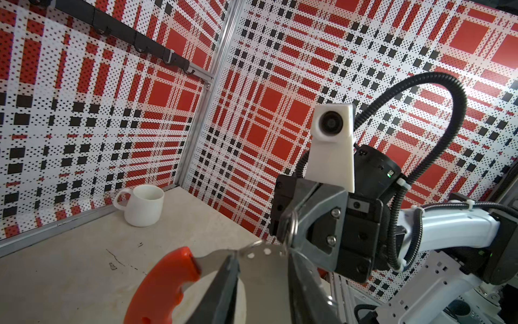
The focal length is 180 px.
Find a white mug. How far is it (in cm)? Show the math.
Location: (144, 206)
Opposite edges: (113, 200), (162, 208)
Span in pixels = sqrt((162 - 113)^2 + (208 - 200)^2) = 50 px
Physical span ≈ 14.4 cm
Distance = focal length * physical span / span in pixels = 180 * 14.4 / 50 = 51.8 cm
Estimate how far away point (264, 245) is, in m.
0.10
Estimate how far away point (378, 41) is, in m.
0.58
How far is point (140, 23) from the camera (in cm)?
42.7
